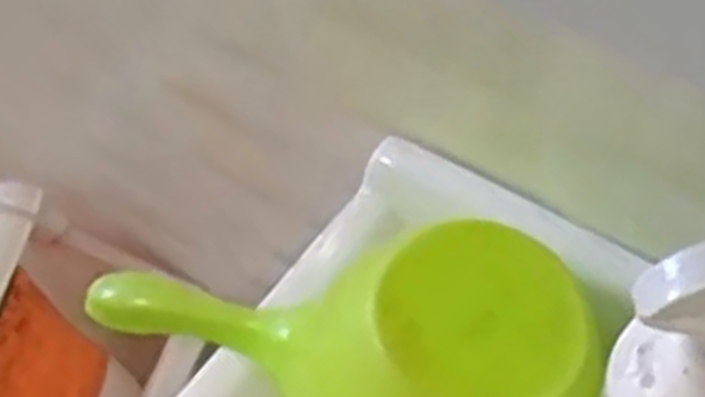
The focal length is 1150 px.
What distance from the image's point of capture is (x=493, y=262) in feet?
1.506

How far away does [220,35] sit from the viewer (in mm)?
650

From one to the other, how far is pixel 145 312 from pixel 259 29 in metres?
0.170

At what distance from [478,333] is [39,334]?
494 millimetres

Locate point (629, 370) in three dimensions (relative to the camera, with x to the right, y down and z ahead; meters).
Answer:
(0.094, 0.058, 0.382)

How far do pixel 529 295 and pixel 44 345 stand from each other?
1.646 feet

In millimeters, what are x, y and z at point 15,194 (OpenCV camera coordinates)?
(-242, -2, 842)

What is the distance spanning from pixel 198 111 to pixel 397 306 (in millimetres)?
306

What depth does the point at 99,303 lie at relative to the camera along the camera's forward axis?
55.2cm

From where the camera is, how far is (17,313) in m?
0.844

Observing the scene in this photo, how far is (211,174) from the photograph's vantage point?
792 millimetres

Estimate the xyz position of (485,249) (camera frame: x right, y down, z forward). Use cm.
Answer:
(5.4, 2.1, 46.0)

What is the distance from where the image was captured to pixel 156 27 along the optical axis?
0.696m

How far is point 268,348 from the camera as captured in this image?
0.508m

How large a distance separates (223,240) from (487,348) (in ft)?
1.481

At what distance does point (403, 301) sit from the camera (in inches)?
17.74

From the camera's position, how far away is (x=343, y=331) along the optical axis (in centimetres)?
46.4
